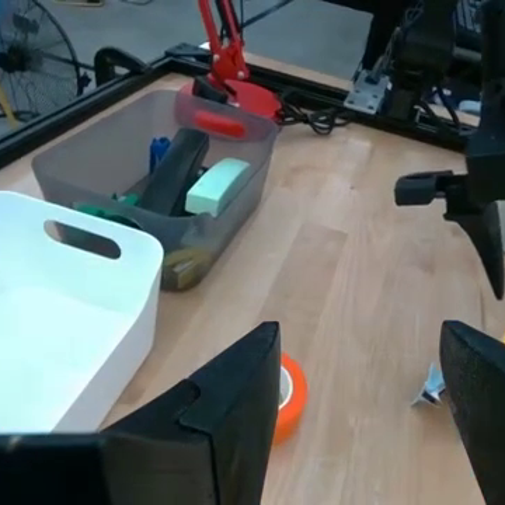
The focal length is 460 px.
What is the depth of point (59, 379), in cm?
29.2
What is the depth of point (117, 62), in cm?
64.3
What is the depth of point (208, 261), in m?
0.378
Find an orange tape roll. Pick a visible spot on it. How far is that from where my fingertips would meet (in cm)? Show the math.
Where the fingertips would meet: pixel (358, 336), depth: about 11.0 cm
Orange tape roll: pixel (292, 383), depth: about 29.7 cm
Forward = object depth - fingertip depth = 29.7 - 11.0 = 18.7 cm
Right of the fingertips: about -2.6 cm
Down from the fingertips: about 6.3 cm
Distance = sqrt(forward^2 + right^2 + down^2) = sqrt(18.7^2 + (-2.6)^2 + 6.3^2) = 19.9 cm
